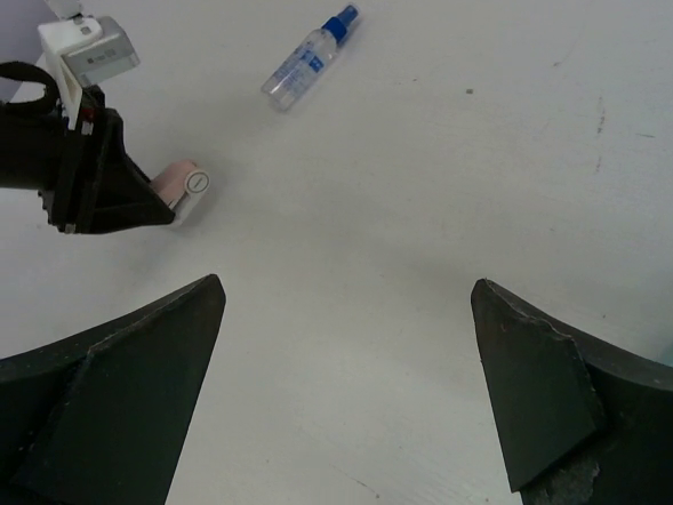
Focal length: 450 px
Query: Project the fingertip-to-small blue-capped bottle vector onto the approach axis: how long is it in mm?
Result: 345 mm.
Query: Tell me whether the small blue-capped bottle sits left of the fingers. Answer yes or no.
Result: Yes.
